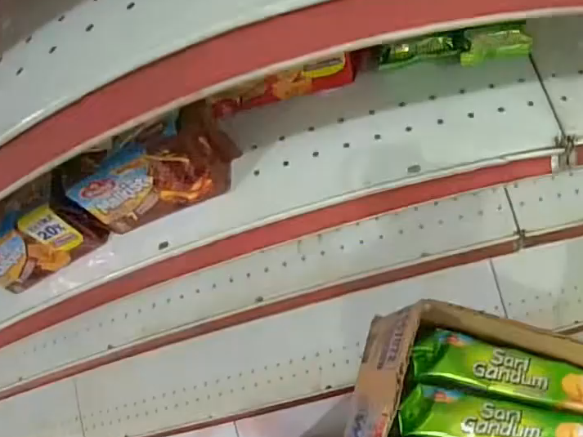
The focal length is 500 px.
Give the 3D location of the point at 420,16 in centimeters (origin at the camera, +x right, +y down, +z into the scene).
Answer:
(4.9, -8.9, 20.1)

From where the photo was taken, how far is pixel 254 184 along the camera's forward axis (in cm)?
40.6

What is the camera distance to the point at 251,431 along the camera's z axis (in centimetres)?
99.9

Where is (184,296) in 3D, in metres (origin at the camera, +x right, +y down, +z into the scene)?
(-0.145, 0.096, 0.658)

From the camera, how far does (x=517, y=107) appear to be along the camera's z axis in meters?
0.37

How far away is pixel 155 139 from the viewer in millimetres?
356

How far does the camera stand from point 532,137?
354mm

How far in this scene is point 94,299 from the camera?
1.507ft

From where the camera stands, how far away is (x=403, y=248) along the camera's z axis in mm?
593

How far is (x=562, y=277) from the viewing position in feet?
2.52

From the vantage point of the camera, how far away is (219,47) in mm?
214

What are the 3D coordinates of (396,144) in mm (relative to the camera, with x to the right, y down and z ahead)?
(79, -58, 383)
